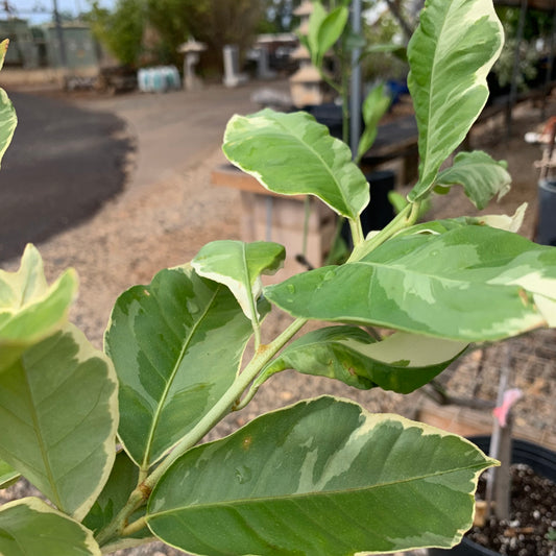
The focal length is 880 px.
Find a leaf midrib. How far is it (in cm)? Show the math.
Pixel: (318, 494)
Opposite edges: (146, 516), (484, 466)
Span in the image = sqrt((484 - 146)**2 + (516 - 466)**2) = 342 px
Physical span ~ 10.6 cm
Distance = focal length * physical span / span in the image = 880 * 10.6 / 342 = 27.3 cm
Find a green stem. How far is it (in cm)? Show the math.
Pixel: (199, 431)
Opposite edges: (99, 544), (299, 318)
Span in the image = sqrt((299 - 99)**2 + (544 - 318)**2) = 302 px
Physical span ~ 9.9 cm
Distance = focal length * physical span / span in the image = 880 * 9.9 / 302 = 28.8 cm
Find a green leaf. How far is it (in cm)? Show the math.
Pixel: (319, 485)
Opposite edges: (150, 498), (491, 463)
Span in the image = sqrt((491 - 150)**2 + (498 - 463)**2) = 343 px
Physical span ~ 10.9 cm
Distance = focal length * physical span / span in the image = 880 * 10.9 / 343 = 28.0 cm
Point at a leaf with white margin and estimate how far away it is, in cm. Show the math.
Pixel: (368, 359)
Opposite edges: (272, 361), (456, 357)
Span in the image = sqrt((456 - 272)**2 + (361 - 357)**2) = 184 px
Physical span ~ 5.7 cm
Distance = focal length * physical span / span in the image = 880 * 5.7 / 184 = 27.3 cm
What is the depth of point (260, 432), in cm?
28.7
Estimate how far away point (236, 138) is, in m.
0.36
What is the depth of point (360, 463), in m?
0.28
